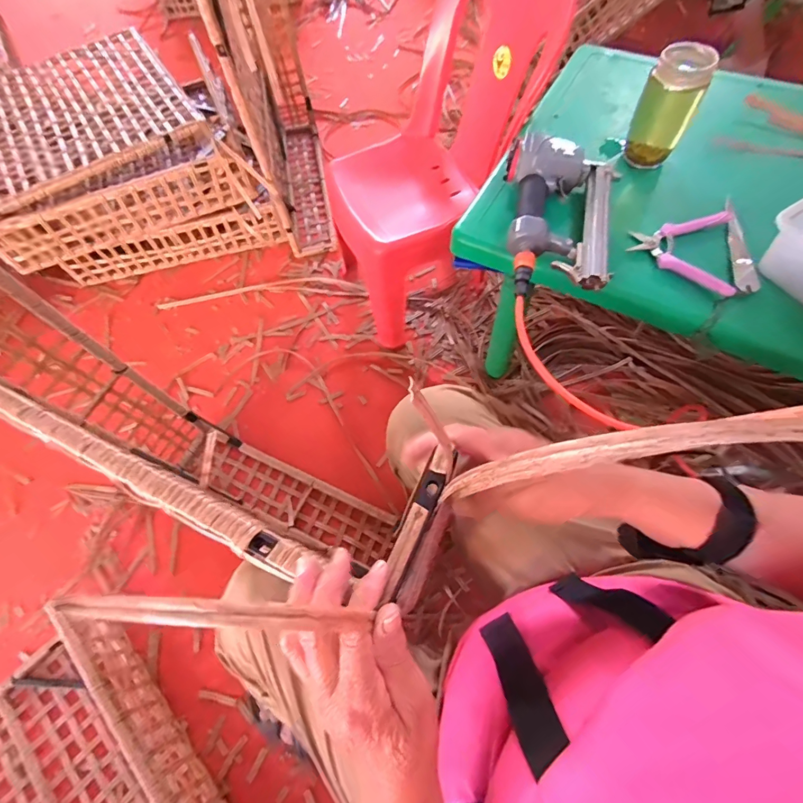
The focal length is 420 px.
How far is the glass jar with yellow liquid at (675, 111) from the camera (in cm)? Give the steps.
Edges: (699, 43), (633, 166)
Physical size ≈ 21.2 cm
Apparent size = √((699 − 633)² + (166 − 43)²) = 140 px
Distance from the camera = focal length × physical size ÷ apparent size = 420 × 21.2 ÷ 140 = 63.6 cm
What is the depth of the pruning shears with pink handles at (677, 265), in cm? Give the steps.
Edges: (629, 233), (736, 293)
Physical size ≈ 17.7 cm
Apparent size = √((736 − 629)² + (293 − 233)²) = 123 px
Distance from the camera = focal length × physical size ÷ apparent size = 420 × 17.7 ÷ 123 = 60.4 cm
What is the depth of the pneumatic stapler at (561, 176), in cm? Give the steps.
Edges: (525, 134), (524, 296)
Physical size ≈ 23.3 cm
Apparent size = √((525 − 524)² + (296 − 134)²) = 162 px
Distance from the camera = focal length × physical size ÷ apparent size = 420 × 23.3 ÷ 162 = 60.4 cm
